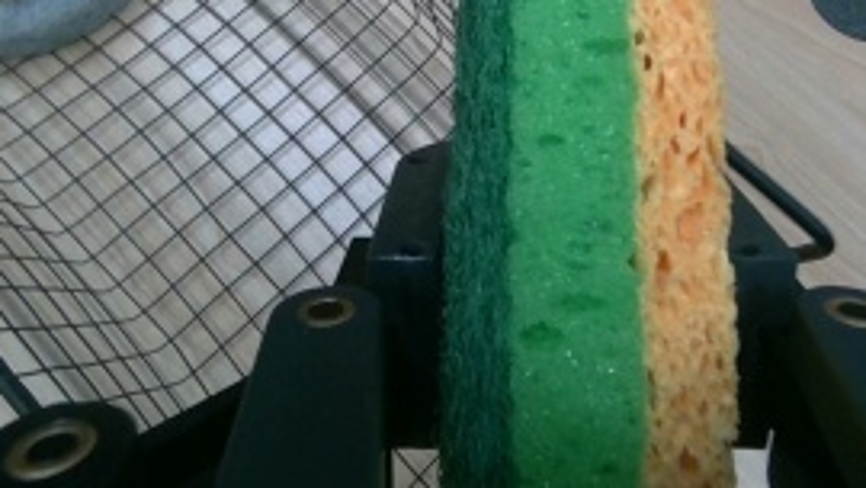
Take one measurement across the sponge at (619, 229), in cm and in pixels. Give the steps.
Real span ≈ 2.7 cm
Edges: (447, 229), (726, 229)
Span in the image = 726 - 447 = 279 px
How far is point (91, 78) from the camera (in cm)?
25.6
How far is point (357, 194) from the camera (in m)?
0.251
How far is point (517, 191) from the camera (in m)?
0.063
